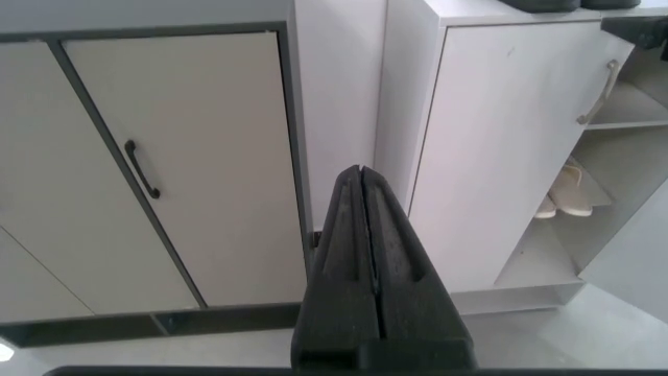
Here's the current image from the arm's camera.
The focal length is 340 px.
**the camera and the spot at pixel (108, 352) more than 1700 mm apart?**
No.

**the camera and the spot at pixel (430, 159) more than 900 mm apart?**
No.

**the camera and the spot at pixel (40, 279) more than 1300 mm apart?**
No.

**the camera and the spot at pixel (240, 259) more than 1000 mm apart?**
No.

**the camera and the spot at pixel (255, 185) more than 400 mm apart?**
Yes.

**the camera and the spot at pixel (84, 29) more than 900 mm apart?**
No.

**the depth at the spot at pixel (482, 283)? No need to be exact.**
About 830 mm.

